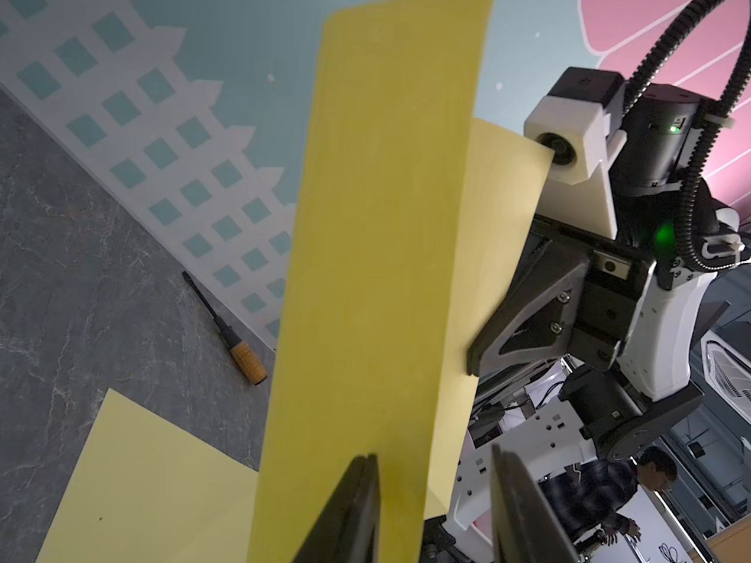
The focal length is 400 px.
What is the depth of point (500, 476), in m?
0.08
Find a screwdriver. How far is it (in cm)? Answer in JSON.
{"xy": [243, 356], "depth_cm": 50.0}
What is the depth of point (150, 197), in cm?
53.2
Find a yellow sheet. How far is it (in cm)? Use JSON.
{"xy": [148, 533], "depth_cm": 30.2}
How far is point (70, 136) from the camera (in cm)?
47.9
